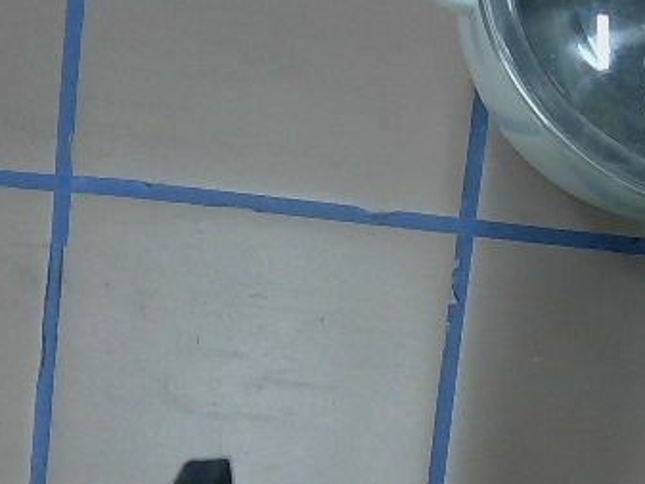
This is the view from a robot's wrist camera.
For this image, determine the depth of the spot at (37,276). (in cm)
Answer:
55.5 centimeters
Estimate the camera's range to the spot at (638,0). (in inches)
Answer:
14.9 inches
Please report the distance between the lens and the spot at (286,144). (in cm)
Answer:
52.9 centimeters
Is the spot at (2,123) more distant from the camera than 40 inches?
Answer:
nope
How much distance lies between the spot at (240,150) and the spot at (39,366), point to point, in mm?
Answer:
178 millimeters
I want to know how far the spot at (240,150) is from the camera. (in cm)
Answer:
53.3 centimeters
